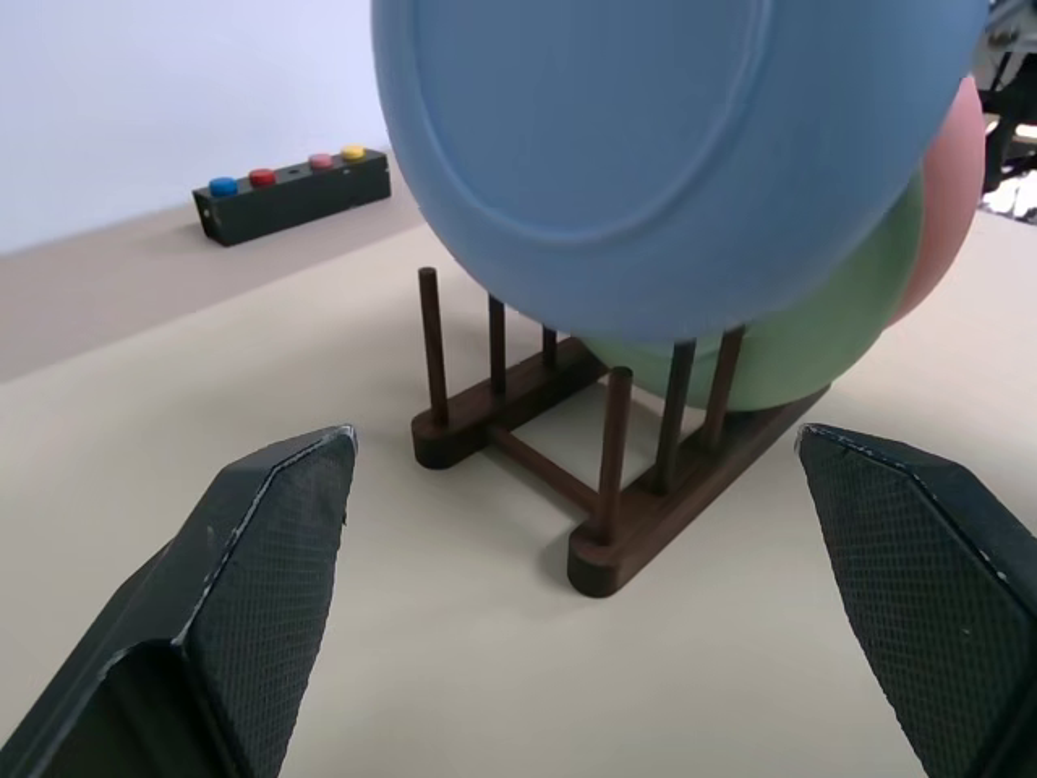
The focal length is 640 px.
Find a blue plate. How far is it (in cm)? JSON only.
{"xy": [650, 170], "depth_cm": 16.8}
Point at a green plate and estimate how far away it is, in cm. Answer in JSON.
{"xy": [798, 349], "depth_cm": 25.7}
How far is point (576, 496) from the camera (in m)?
0.277
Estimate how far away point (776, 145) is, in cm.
14.8
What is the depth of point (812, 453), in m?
0.097
